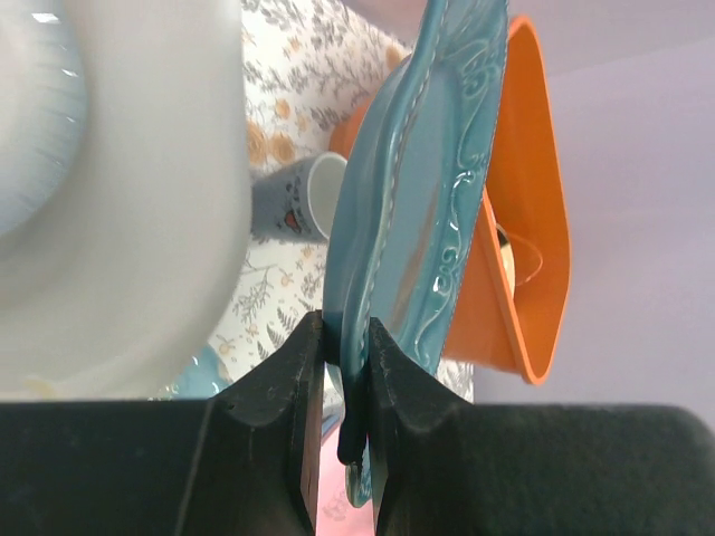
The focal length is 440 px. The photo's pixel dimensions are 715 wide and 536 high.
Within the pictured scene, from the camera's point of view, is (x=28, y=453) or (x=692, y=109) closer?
(x=28, y=453)

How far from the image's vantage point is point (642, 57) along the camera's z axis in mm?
647

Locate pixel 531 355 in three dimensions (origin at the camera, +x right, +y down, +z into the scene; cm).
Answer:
(23.3, 10.6, 55.6)

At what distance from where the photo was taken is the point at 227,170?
186mm

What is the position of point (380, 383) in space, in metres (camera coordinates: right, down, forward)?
(0.006, 0.022, 0.088)

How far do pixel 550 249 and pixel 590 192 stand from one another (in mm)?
131

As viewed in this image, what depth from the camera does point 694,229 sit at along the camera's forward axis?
2.039 ft

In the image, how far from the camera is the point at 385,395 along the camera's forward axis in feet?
0.264

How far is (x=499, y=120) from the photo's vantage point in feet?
1.900

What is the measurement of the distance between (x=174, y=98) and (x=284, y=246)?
222mm

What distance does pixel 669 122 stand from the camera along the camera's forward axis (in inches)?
24.91

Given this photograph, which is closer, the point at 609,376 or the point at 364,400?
the point at 364,400

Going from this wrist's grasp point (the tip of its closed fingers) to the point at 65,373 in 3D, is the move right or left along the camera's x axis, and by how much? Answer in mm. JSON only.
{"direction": "left", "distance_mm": 92}

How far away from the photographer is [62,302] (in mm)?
209

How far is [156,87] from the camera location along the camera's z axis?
20.5 cm

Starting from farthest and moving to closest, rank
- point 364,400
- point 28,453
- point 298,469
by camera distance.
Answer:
1. point 364,400
2. point 298,469
3. point 28,453

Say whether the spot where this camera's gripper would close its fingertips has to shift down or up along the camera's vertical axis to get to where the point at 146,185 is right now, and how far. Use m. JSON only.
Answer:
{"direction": "up", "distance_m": 0.059}

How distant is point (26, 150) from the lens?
0.774ft

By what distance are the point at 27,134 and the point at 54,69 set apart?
0.125 ft

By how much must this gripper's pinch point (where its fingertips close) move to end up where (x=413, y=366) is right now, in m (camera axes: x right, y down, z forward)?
(0.016, 0.003, -0.052)

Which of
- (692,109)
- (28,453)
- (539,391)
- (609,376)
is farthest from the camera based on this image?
(539,391)

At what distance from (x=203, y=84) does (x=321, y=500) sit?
1.304 feet

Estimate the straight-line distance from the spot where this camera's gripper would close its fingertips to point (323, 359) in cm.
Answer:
3.0

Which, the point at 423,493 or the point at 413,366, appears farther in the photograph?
the point at 413,366

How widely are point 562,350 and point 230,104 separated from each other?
0.717 meters

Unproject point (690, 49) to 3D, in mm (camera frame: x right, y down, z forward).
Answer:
(484, -315, 613)

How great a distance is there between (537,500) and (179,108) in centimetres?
21.0
